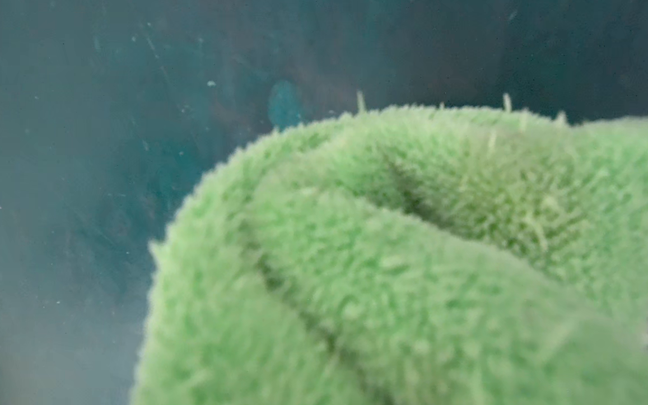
(1) what depth is the spot at pixel (20, 116) at
A) 26.5 cm
B) 16.9 cm
C) 10.8 cm
Solution: B
(2) Relative to the camera, is the spot at pixel (49, 312) farther off than the spot at pixel (75, 84)?
A) Yes
B) No
Solution: A
(3) What distance is there between the spot at pixel (75, 84) and the spot at pixel (9, 291)?
A) 40.6 cm
B) 11.3 cm
C) 17.3 cm
D) 26.5 cm
Solution: B
(4) Please compute the straight-line distance between the spot at pixel (20, 116) and the spot at pixel (643, 112).
A) 3.6 cm
B) 6.5 cm
C) 11.7 cm
D) 21.1 cm
Solution: D
(5) Between the spot at pixel (92, 257) and the spot at pixel (49, 312), how far is it?
A) 1.3 cm
B) 4.7 cm
C) 2.0 cm
D) 3.1 cm
Solution: B
(6) depth of the spot at pixel (92, 257)
A) 34.7 cm
B) 135.9 cm
C) 68.6 cm
D) 17.5 cm
Solution: D
